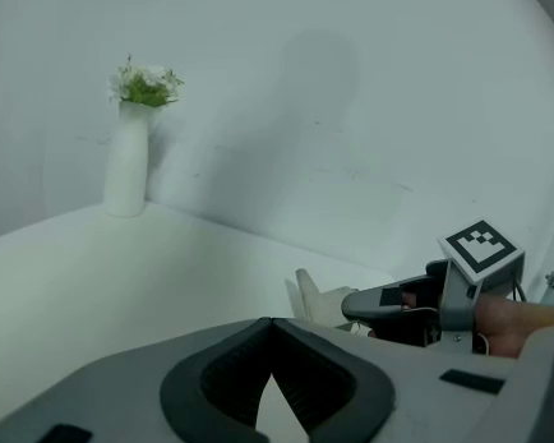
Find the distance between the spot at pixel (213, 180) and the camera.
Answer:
0.468 meters
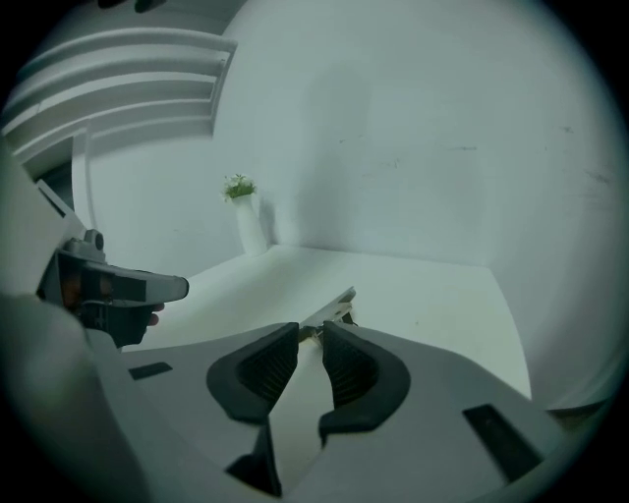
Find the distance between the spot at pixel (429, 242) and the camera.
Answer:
0.286 meters
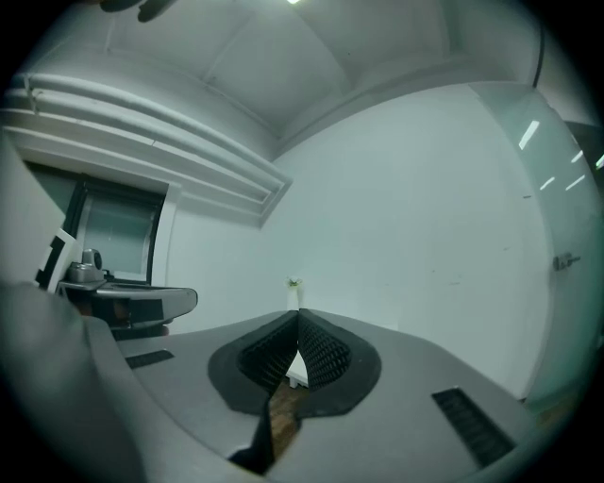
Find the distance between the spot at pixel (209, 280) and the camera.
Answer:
1.143 meters
